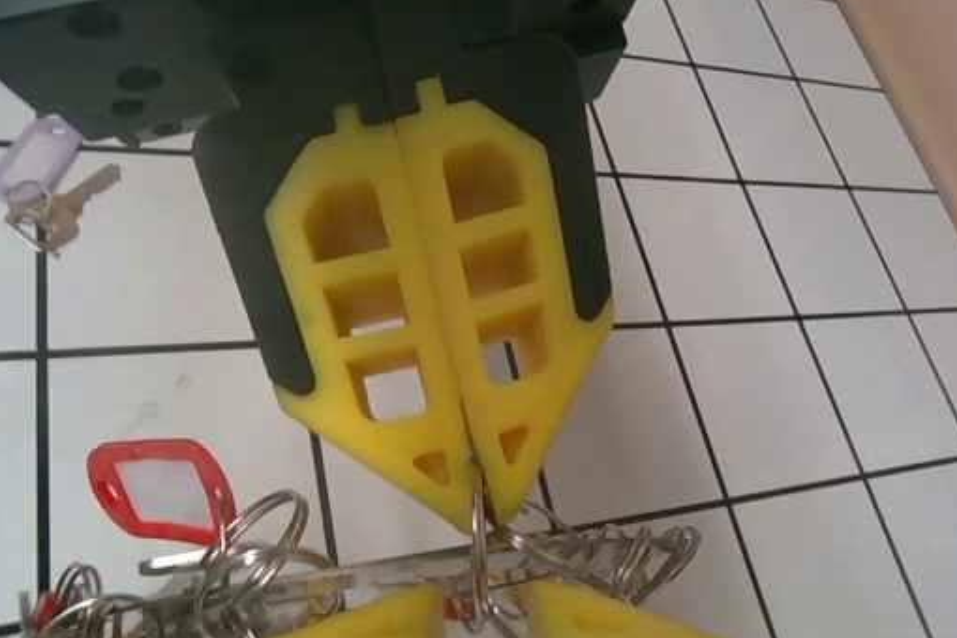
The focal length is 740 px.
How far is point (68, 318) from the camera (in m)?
0.29
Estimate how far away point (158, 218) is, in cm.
32.4
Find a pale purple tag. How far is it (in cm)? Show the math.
Location: (36, 160)
Edge pixels: (11, 144), (58, 181)
Span in the image = sqrt((58 - 11)^2 + (181 - 144)^2) = 60 px
Real span: about 2.6 cm
Distance = focal length * real span / span in the image = 740 * 2.6 / 60 = 32.1 cm
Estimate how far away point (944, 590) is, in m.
0.40
